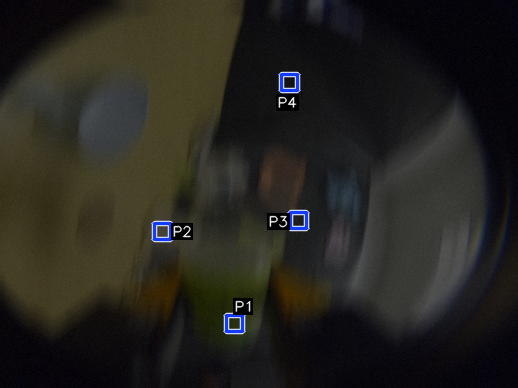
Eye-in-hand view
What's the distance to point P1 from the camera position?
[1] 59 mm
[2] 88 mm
[2] 88 mm

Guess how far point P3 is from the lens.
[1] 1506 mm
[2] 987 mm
[2] 987 mm

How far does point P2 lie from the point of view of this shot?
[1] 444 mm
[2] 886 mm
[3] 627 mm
[1] 444 mm

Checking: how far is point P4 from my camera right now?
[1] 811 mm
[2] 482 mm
[1] 811 mm

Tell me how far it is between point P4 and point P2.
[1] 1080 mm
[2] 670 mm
[1] 1080 mm

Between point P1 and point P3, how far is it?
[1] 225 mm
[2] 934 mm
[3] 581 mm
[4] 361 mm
[2] 934 mm

